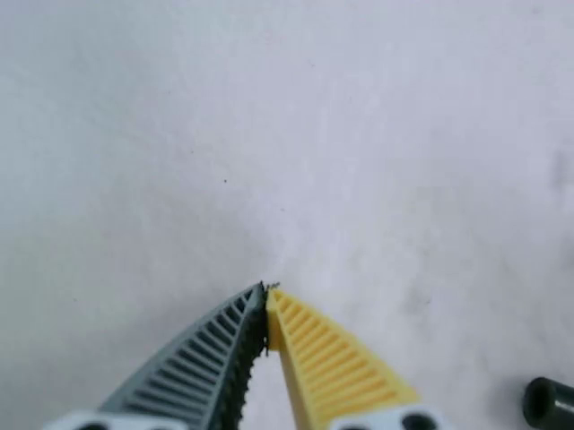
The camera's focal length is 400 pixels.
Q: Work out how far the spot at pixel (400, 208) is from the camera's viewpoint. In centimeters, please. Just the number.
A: 16.6
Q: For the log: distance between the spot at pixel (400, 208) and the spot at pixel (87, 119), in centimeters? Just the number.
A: 13.6
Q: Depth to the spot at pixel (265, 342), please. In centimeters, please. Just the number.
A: 12.1
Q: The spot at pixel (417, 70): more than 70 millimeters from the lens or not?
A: yes
